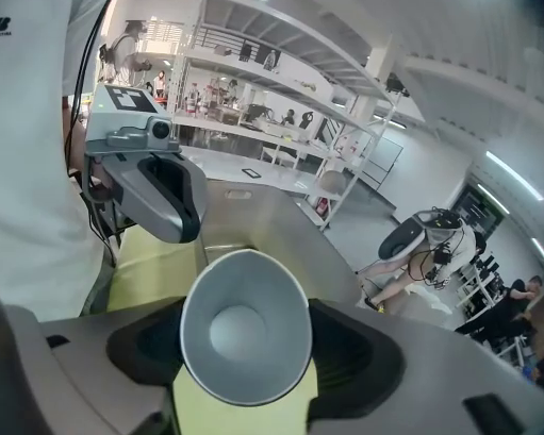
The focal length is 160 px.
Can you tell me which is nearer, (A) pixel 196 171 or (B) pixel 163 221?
(B) pixel 163 221

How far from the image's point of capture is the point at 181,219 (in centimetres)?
9.7

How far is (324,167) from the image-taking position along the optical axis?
243.8cm

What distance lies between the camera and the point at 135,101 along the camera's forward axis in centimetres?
12.6

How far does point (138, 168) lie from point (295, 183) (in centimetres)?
175.3

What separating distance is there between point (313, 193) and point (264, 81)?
1255 millimetres

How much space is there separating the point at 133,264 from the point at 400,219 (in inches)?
250.28

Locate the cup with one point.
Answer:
[243,312]

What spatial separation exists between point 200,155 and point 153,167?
151.4 centimetres

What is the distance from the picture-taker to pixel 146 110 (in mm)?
129

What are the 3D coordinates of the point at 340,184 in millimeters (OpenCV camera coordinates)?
(853, -409, 1931)

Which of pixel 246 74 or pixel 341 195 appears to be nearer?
pixel 246 74

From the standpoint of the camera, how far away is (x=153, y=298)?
0.32 m

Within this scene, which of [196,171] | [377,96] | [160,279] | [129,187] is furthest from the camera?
[377,96]

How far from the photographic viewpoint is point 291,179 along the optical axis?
1852 mm

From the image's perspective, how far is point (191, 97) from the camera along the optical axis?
2.724 ft

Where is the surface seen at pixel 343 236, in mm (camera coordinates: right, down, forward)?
(1263, 333, 2739)

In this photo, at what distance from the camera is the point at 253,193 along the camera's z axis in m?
0.48
